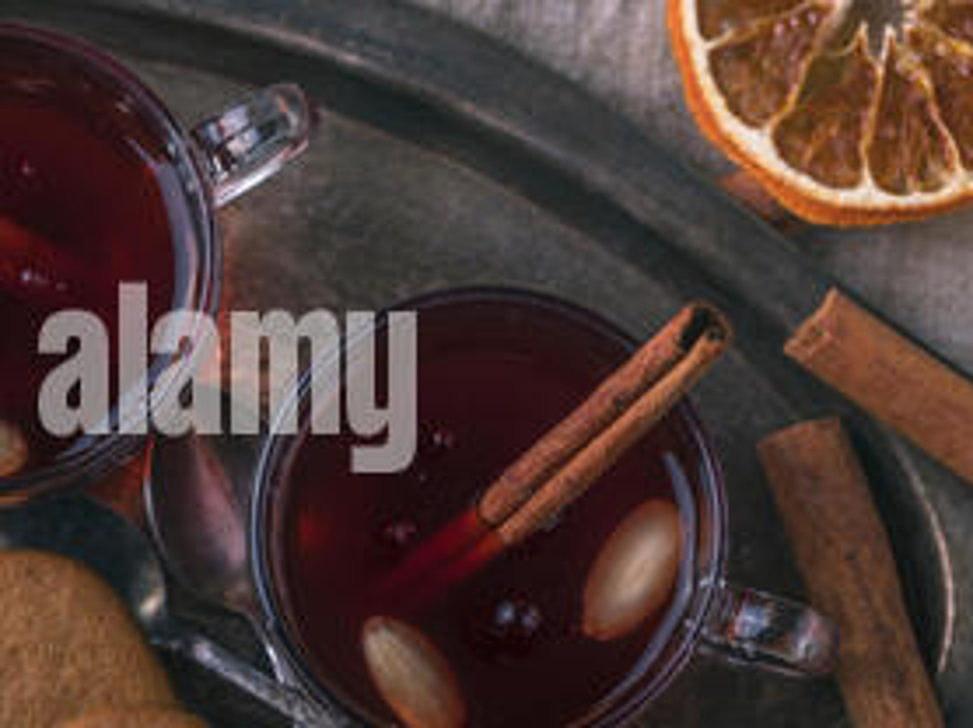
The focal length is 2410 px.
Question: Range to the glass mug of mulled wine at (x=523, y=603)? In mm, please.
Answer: ~408 millimetres

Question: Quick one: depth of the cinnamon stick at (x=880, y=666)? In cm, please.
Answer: ~42.5 centimetres

